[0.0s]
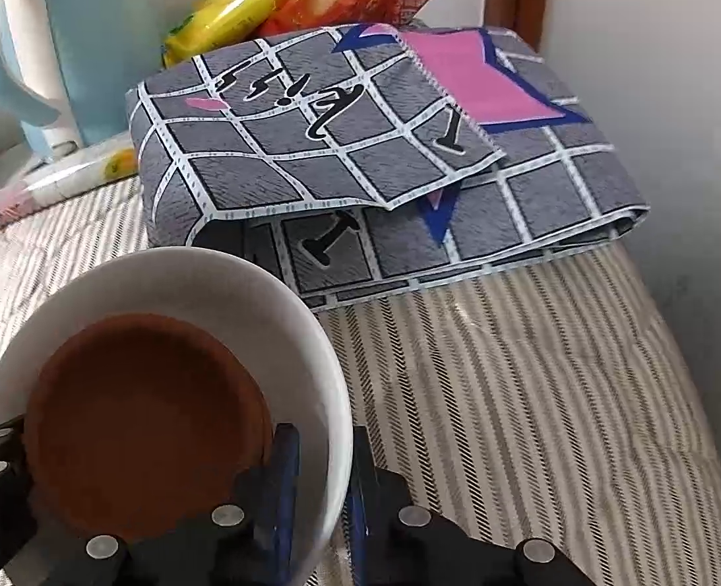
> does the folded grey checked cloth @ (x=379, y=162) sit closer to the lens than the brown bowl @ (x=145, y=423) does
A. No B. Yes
A
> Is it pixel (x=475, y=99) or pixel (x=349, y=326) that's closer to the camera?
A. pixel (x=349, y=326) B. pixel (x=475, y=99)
A
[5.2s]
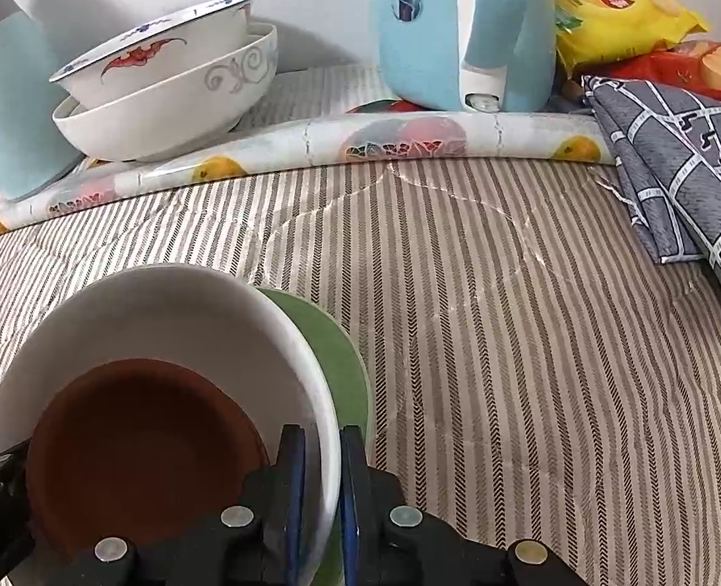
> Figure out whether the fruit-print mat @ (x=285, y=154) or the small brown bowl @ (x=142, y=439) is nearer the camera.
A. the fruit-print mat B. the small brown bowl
B
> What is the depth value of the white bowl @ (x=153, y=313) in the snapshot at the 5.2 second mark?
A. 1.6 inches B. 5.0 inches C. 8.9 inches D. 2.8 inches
B
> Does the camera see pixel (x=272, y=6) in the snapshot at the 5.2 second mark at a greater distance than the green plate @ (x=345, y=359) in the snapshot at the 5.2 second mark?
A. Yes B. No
A
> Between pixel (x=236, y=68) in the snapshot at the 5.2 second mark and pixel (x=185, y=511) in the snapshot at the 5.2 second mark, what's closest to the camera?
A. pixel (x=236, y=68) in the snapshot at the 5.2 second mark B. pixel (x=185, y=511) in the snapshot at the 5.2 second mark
B
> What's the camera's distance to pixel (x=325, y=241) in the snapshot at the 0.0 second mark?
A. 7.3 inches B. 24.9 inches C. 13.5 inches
A
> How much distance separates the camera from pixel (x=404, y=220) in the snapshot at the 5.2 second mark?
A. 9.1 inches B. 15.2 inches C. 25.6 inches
A
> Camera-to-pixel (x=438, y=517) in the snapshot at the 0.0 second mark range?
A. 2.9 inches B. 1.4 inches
A
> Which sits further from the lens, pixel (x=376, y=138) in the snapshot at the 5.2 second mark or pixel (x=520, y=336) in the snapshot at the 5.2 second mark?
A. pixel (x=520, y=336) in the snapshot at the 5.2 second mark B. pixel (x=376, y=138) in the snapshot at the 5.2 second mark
B
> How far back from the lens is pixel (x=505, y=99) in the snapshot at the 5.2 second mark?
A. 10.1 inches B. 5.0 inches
A
